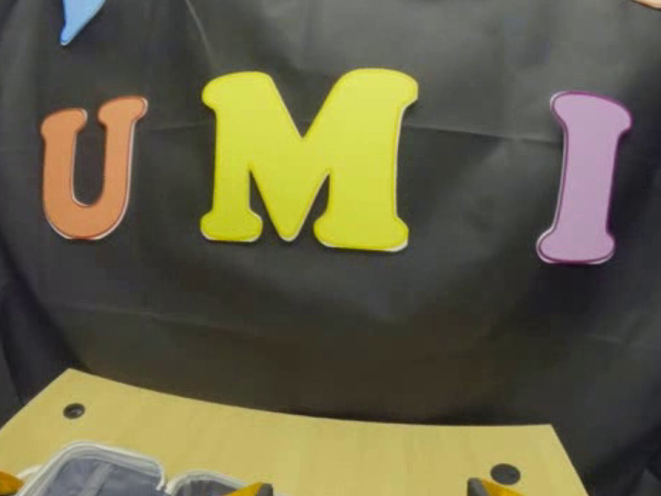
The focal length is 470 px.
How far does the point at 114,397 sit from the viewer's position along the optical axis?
0.830 metres

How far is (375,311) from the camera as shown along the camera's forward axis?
76.3 centimetres

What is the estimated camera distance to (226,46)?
0.734m

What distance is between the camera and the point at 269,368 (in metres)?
0.822

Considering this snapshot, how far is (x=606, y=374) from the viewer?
0.725 m

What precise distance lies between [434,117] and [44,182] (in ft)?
2.580

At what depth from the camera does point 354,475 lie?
0.662m

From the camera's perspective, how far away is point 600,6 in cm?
61.8

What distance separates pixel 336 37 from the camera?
27.79 inches

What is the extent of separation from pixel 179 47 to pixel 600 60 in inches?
28.79

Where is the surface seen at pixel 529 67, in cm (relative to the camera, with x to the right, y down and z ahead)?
(30.9, -34.7, 66.2)

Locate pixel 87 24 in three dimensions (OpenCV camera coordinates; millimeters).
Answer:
(-521, -568, 796)

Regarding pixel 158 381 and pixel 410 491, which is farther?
pixel 158 381

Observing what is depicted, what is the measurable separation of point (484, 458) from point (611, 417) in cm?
29.1

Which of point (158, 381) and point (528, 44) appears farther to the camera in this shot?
point (158, 381)

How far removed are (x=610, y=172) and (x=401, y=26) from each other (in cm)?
43.2

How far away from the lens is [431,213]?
0.727m

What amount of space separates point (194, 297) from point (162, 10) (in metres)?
0.643

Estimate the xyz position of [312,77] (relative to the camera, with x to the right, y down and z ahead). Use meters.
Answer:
(-0.033, -0.320, 0.722)

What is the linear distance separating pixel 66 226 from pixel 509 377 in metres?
0.938

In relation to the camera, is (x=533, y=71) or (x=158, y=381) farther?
(x=158, y=381)
